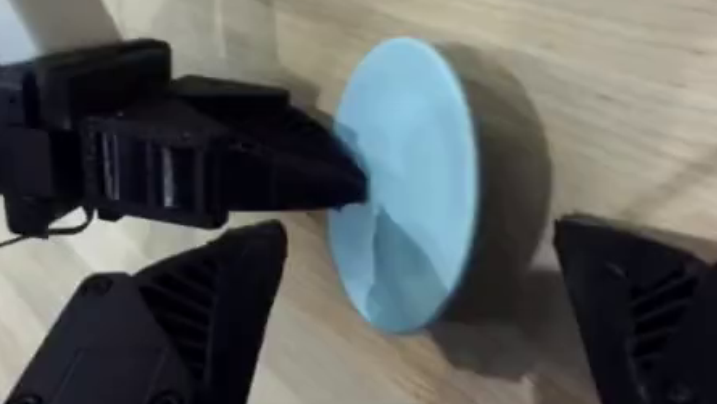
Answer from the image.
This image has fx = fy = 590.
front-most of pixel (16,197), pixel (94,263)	Pixel (16,197).
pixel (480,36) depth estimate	22.8cm.
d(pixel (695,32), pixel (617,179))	5.2cm.
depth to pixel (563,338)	20.9cm.
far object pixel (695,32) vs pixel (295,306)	Pixel (295,306).
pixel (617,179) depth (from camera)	19.3cm.
